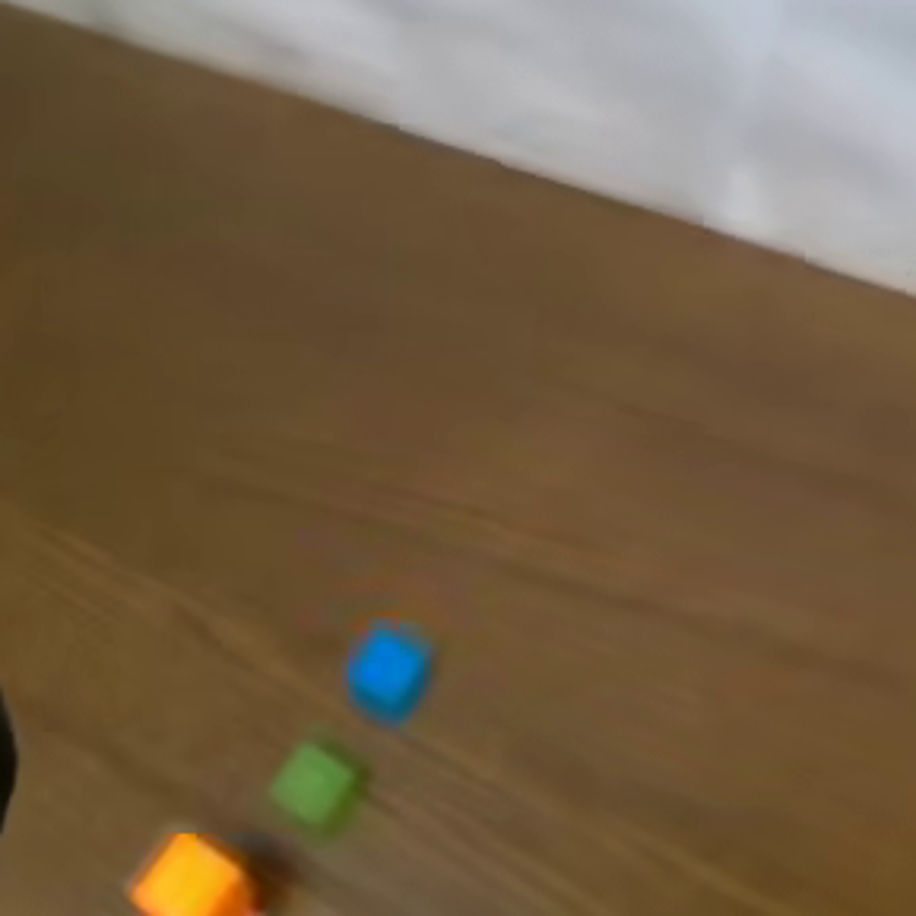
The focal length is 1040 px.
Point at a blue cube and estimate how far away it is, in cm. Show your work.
Position in the image: (391, 660)
Edge pixels: (368, 714), (409, 632)
Size in pixels = √((409 − 368)² + (714 − 632)²) = 92 px
Real size ≈ 4.0 cm
Depth = focal length × real size ÷ size in pixels = 1040 × 4.0 ÷ 92 = 45.2 cm
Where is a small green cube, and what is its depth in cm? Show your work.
Position in the image: (321, 781)
Edge pixels: (285, 764), (351, 808)
Size in pixels = √((351 − 285)² + (808 − 764)²) = 79 px
Real size ≈ 3.2 cm
Depth = focal length × real size ÷ size in pixels = 1040 × 3.2 ÷ 79 = 42.1 cm
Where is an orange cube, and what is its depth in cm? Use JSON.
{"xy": [194, 892], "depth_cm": 34.3}
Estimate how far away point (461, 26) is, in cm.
66.3
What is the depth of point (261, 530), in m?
0.52
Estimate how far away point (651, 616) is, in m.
0.49
